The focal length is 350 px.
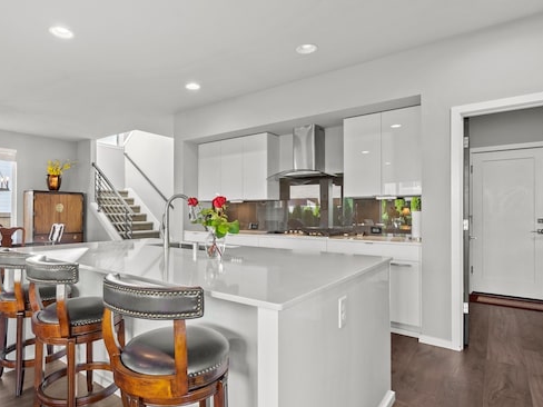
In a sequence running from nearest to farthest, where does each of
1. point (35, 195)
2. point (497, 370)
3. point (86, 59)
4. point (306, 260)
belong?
point (306, 260), point (497, 370), point (86, 59), point (35, 195)

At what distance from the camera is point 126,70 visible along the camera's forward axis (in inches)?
143

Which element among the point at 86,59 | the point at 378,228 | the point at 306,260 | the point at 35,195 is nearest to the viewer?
the point at 306,260

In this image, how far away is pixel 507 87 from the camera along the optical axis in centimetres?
298

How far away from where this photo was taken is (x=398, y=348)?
3175 millimetres

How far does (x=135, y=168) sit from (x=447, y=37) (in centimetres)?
691

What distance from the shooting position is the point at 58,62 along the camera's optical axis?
3366 mm

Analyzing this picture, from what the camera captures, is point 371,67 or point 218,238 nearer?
point 218,238

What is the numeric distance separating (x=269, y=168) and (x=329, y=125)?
37.8 inches

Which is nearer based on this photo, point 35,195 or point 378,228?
point 378,228

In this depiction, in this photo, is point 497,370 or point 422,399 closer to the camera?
point 422,399

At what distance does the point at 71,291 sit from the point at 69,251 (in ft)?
1.07

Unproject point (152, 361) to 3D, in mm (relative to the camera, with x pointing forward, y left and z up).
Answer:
(1275, 444, -591)

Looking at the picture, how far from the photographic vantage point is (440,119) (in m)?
3.29

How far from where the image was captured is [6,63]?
3.33m

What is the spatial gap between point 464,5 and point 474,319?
3.10 metres

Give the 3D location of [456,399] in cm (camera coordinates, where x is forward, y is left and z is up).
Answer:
(232, -115, -123)

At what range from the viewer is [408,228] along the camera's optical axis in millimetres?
4184

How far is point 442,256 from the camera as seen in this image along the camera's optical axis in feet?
10.7

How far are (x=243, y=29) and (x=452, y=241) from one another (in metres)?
2.54

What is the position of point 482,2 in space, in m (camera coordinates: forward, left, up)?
(2.68, -1.51, 1.45)

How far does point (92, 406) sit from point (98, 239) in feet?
17.4

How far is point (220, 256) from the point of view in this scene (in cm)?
222
